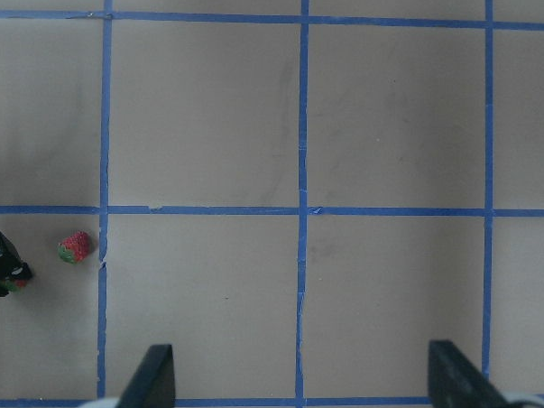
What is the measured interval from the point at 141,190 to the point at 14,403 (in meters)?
0.302

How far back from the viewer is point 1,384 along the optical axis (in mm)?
503

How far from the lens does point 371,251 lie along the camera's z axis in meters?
0.526

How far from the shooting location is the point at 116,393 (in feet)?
1.674

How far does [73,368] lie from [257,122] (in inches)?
14.82

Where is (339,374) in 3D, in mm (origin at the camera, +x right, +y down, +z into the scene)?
(84, 212, 525)

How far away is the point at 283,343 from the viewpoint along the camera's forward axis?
0.521 m

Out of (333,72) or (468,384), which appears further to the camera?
(333,72)

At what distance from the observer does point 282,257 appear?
0.520 m

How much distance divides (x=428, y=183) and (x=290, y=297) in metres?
0.224

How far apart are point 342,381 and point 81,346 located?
32.4cm

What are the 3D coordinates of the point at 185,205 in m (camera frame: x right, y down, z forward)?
(-0.106, 0.002, 0.513)

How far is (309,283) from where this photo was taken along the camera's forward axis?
0.522 metres

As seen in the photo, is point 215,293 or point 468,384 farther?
point 215,293

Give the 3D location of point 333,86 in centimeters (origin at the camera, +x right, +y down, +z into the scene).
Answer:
(7.6, -14.7, 52.2)

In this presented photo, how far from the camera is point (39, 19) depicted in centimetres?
50.3

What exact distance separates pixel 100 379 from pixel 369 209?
39.1 cm

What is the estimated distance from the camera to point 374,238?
0.526 metres

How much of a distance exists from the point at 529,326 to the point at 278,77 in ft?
1.470

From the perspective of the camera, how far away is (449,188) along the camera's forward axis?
20.87 inches

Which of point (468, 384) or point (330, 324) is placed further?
point (330, 324)
